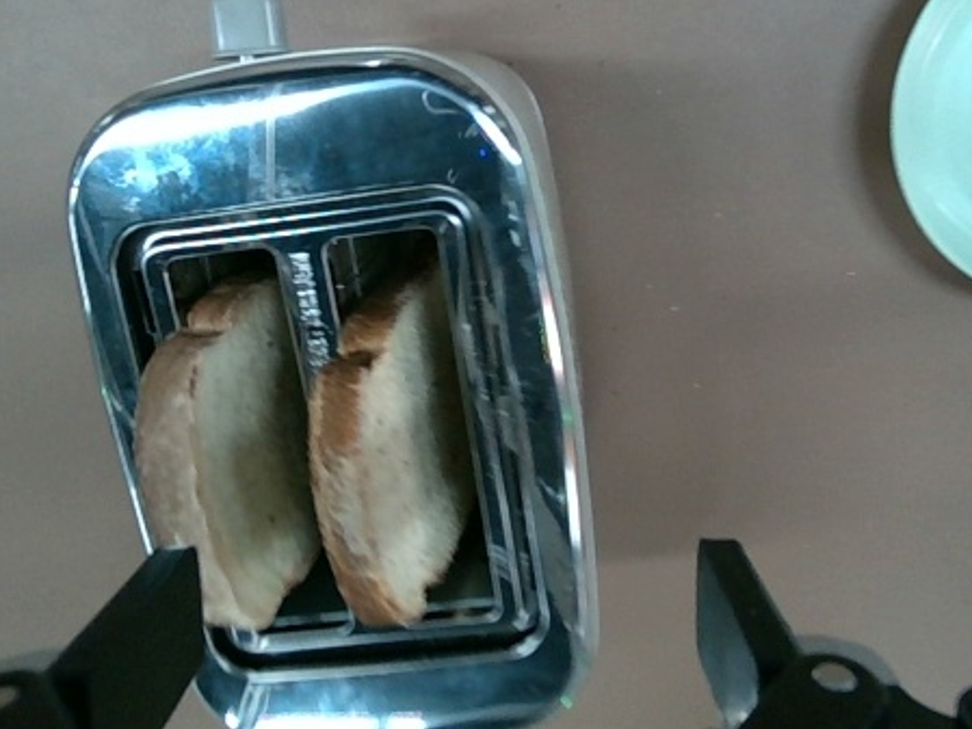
The toaster near (306,312) — how far ahead of the fingertips along the approach axis? [mm] Number only.
Answer: 100
What's the lateral misalignment of the toaster near (306,312) relative to the jaws? [mm] Number only. Use signs: + is right.
Answer: -52
From the wrist camera's point of view, how high or low is the toaster near (306,312) relative to the gripper's aim? [mm] Number only. Use signs: + is up.
Answer: +33
